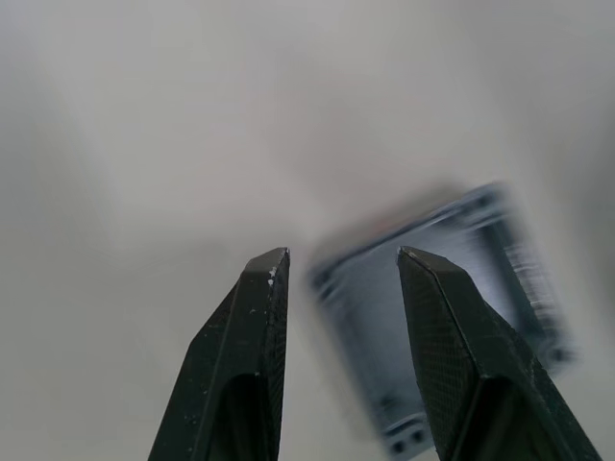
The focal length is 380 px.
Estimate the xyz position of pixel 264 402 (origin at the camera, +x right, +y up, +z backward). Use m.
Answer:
(-0.007, -0.028, -0.062)

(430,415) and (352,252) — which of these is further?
(352,252)

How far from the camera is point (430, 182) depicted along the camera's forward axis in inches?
5.16

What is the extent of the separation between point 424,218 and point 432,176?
0.050 ft

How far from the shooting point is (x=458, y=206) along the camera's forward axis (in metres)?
0.131

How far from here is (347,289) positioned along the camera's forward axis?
0.412 ft

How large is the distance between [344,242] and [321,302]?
2.1cm

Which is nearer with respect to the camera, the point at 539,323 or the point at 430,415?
the point at 430,415

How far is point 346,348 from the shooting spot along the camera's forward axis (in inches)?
4.85

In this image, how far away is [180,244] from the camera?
0.119 m

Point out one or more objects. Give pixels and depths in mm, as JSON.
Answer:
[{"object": "lid", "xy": [442, 307], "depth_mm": 68}]

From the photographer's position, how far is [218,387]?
2.24 inches

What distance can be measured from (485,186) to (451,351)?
86 mm

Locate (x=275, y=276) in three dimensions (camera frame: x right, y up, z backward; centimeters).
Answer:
(-0.7, -0.9, -7.7)

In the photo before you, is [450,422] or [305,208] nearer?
[450,422]

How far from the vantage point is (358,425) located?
0.120m

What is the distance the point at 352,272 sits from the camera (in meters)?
0.126

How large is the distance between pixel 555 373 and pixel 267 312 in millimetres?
121
